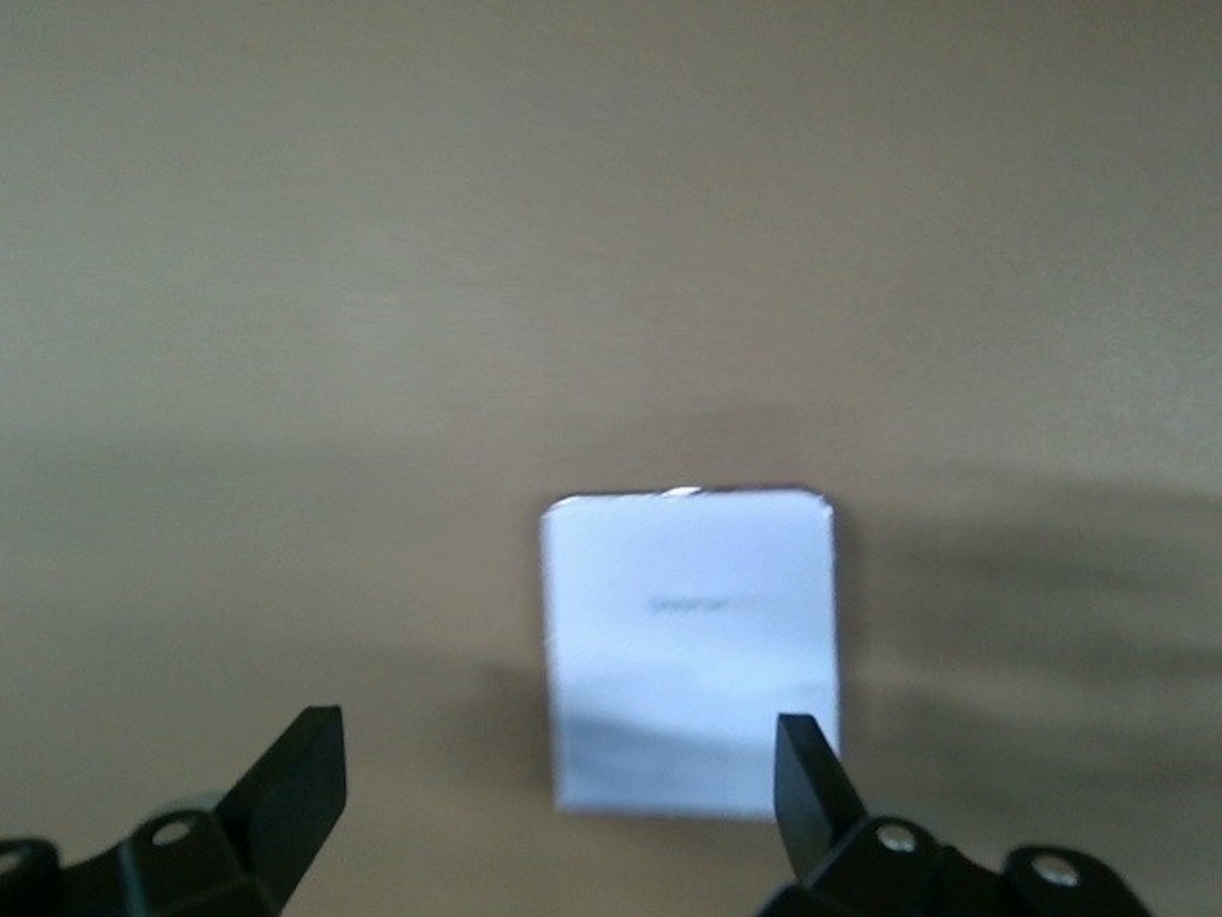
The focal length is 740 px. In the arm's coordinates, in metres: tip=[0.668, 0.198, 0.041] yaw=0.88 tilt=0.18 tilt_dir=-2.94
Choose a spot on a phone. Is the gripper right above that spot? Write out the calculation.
Phone: pixel (688, 652)
Where the gripper would land: (600, 670)
Offset right in the image ≈ 0.025 m
Offset up in the image ≈ 0.005 m
Image right, in the arm's axes = (cos(yaw), sin(yaw)) = (cos(0.88), sin(0.88)) = (0.637, 0.771)
Image up, in the arm's axes = (-sin(yaw), cos(yaw)) = (-0.771, 0.637)
Move = offset right × image right + offset up × image up = 0.025 × (0.637, 0.771) + 0.005 × (-0.771, 0.637) = (0.012, 0.022) m
New position = tip + move = (0.668, 0.198) + (0.012, 0.022) = (0.680, 0.220) m
Length of the move = √(0.012² + 0.022²) = 0.025 m
Lined up (within 0.02 m)? 0.025 ≥ 0.02, so no
